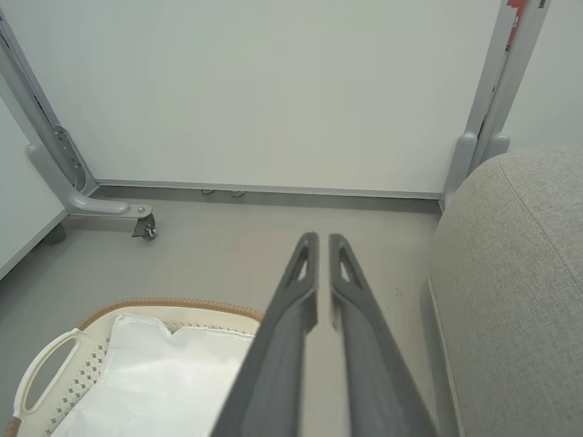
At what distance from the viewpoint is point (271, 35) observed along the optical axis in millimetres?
567

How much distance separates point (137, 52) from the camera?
63.0 centimetres

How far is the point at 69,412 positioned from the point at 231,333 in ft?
0.753

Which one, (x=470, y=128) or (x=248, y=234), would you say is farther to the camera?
(x=248, y=234)

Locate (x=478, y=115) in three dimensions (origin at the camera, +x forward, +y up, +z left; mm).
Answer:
(597, 212, -384)

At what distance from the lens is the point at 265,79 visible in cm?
62.3

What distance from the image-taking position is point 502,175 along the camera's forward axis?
13.93 inches

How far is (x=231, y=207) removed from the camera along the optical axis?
0.864 meters

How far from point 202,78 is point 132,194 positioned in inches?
18.77

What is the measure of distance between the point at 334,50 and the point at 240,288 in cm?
50.8

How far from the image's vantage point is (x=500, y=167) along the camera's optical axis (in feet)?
1.199

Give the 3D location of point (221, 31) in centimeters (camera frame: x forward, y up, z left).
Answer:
(57.8, 35.5, 13.3)

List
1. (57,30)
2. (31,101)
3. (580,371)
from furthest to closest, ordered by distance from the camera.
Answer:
(31,101)
(57,30)
(580,371)

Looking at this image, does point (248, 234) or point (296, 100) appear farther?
point (248, 234)

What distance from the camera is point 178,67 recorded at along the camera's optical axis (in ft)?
2.087

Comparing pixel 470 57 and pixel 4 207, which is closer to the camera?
pixel 470 57

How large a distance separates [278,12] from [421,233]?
0.563 m

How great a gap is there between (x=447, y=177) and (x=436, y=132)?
4.72 inches

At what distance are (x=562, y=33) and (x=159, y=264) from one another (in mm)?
916

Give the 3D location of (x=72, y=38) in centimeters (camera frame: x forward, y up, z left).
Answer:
(63.0, 36.9, 44.7)

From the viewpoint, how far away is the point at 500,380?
10.27 inches

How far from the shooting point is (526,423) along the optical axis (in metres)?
0.221

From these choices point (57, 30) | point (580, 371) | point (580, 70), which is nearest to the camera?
point (580, 371)
